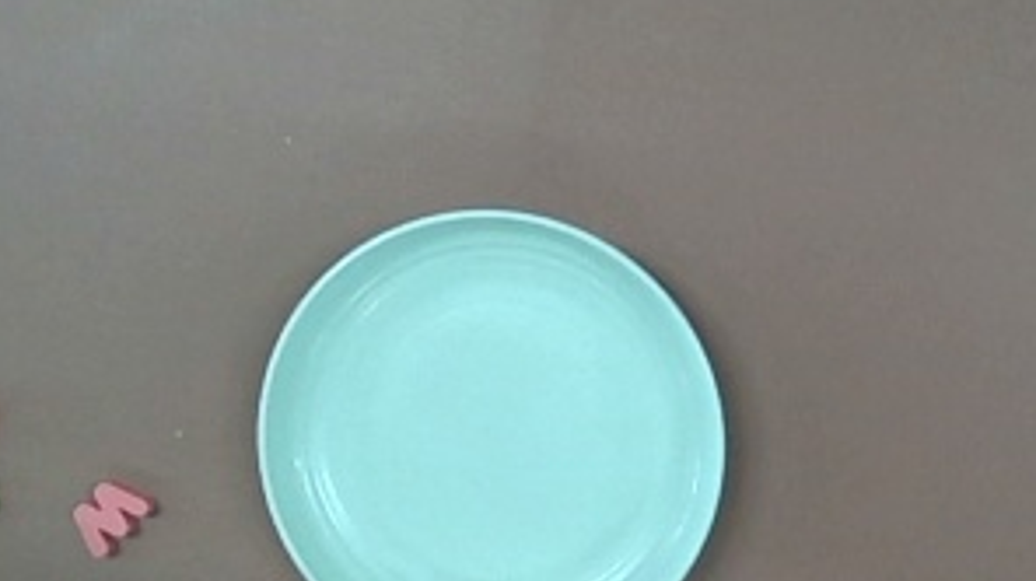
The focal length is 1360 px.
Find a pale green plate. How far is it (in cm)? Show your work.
Position in the image: (491, 439)
Edge pixels: (257, 442), (726, 442)
Size in pixels = 726 - 257 = 469 px
Real size ≈ 20.0 cm
Depth = focal length × real size / size in pixels = 1360 × 20.0 / 469 = 58.0 cm
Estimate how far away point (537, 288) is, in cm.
57.9
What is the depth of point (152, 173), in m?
0.592
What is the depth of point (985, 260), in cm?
57.4
